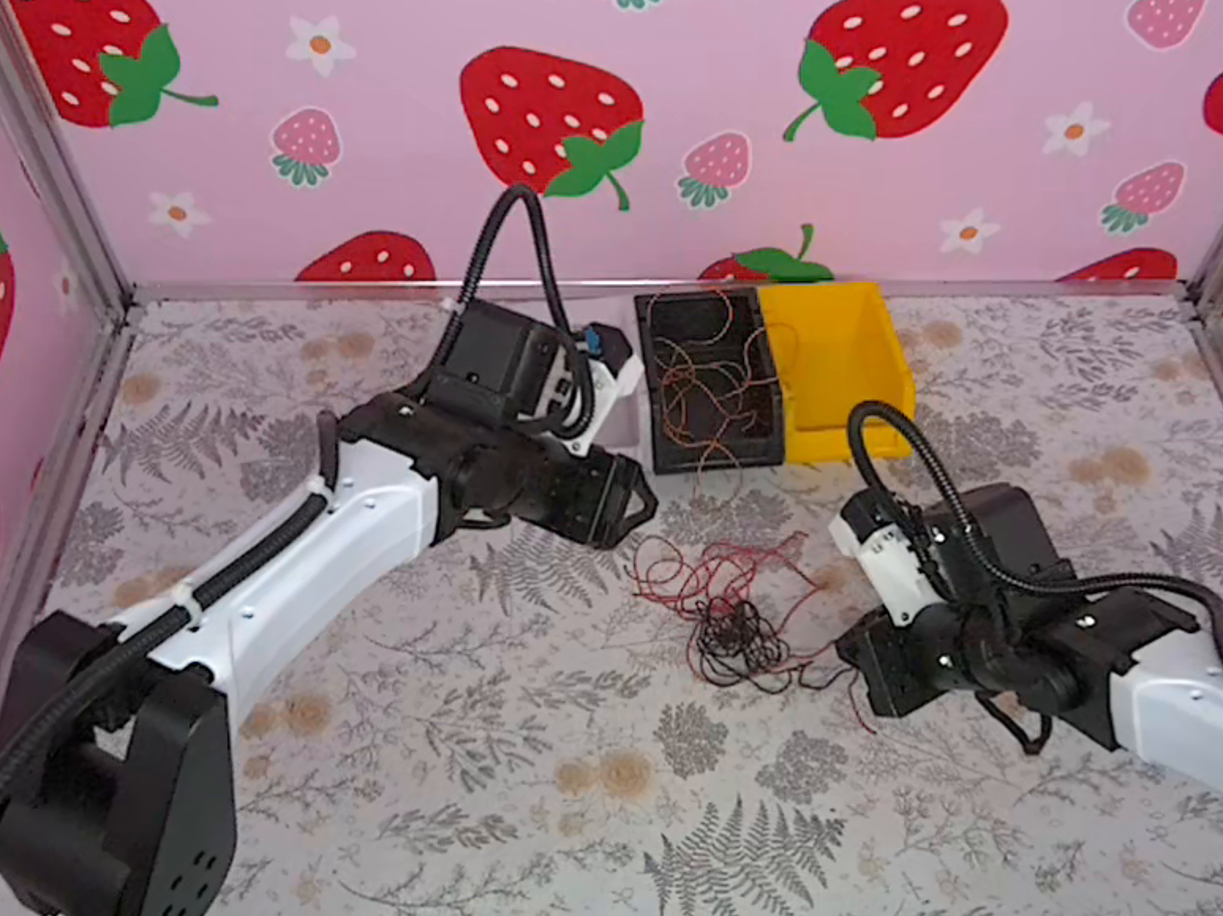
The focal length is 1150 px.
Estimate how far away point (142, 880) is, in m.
0.46
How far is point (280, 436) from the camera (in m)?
1.12
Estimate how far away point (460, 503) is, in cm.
64.6
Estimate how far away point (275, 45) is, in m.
1.05
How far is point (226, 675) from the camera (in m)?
0.48
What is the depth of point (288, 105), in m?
1.10
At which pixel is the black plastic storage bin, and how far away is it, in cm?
(741, 368), 109.8 cm
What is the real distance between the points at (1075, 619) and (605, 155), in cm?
68.2
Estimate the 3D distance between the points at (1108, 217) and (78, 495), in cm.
106.6
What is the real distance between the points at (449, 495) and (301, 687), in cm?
40.6
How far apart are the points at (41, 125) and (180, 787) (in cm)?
82.9
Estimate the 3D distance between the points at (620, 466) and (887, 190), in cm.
55.2
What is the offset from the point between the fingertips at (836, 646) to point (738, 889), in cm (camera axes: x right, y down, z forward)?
-7.7, 17.4, -2.5
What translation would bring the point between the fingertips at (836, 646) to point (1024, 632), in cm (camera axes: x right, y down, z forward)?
6.9, -5.1, -20.3
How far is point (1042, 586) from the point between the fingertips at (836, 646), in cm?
22.6
